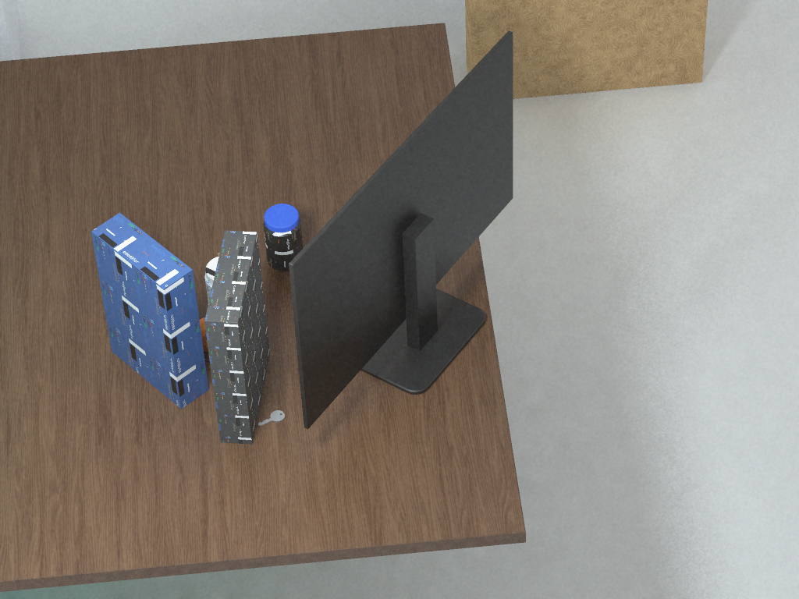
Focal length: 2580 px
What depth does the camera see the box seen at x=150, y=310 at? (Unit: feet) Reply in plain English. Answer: Seen from the camera, the box seen at x=150, y=310 lies at a depth of 13.6 feet.
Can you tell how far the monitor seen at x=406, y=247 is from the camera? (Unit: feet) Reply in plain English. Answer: The camera sees the monitor seen at x=406, y=247 at a depth of 13.7 feet.
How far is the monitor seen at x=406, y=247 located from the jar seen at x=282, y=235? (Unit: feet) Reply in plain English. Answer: The monitor seen at x=406, y=247 and the jar seen at x=282, y=235 sit about 1.1 feet from each other.
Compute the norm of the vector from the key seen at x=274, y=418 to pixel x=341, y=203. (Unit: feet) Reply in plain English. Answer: The direct distance between the key seen at x=274, y=418 and pixel x=341, y=203 works out to 1.7 feet.
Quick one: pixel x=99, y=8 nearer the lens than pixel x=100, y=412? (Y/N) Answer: N
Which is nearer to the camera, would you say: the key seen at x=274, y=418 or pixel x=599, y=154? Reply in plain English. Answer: Between the key seen at x=274, y=418 and pixel x=599, y=154, the lens is nearest to the key seen at x=274, y=418.
